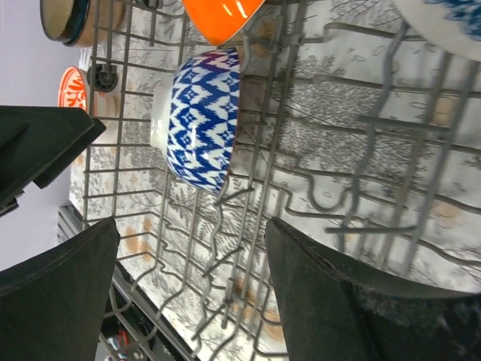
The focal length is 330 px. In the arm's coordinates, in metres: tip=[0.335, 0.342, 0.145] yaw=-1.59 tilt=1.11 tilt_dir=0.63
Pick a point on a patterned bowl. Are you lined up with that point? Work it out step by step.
Patterned bowl: at (195, 107)
Going straight down, the gripper lands at: (337, 198)
Gap right in the image ≈ -0.053 m
Gap up in the image ≈ 0.063 m
Image right, in the arm's axes = (cos(yaw), sin(yaw)) = (cos(-1.59), sin(-1.59)) = (-0.019, -1.000)
Image up, in the arm's axes = (-sin(yaw), cos(yaw)) = (1.000, -0.019)
Move = gap right × image right + gap up × image up = -0.053 × (-0.019, -1.000) + 0.063 × (1.000, -0.019) = (0.064, 0.052) m
New position = tip + move = (0.335, 0.342) + (0.064, 0.052) = (0.399, 0.394) m
Length of the move = √(0.064² + 0.052²) = 0.082 m
Lined up (within 0.02 m)? 0.082 ≥ 0.02, so no
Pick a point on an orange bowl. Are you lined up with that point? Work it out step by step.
Orange bowl: at (219, 16)
Going straight down, the gripper lands at: (337, 198)
Gap right in the image ≈ -0.051 m
Gap up in the image ≈ 0.126 m
Image right, in the arm's axes = (cos(yaw), sin(yaw)) = (cos(-1.59), sin(-1.59)) = (-0.019, -1.000)
Image up, in the arm's axes = (-sin(yaw), cos(yaw)) = (1.000, -0.019)
Move = gap right × image right + gap up × image up = -0.051 × (-0.019, -1.000) + 0.126 × (1.000, -0.019) = (0.127, 0.049) m
New position = tip + move = (0.335, 0.342) + (0.127, 0.049) = (0.462, 0.391) m
Length of the move = √(0.127² + 0.049²) = 0.136 m
Lined up (within 0.02 m)? 0.136 ≥ 0.02, so no
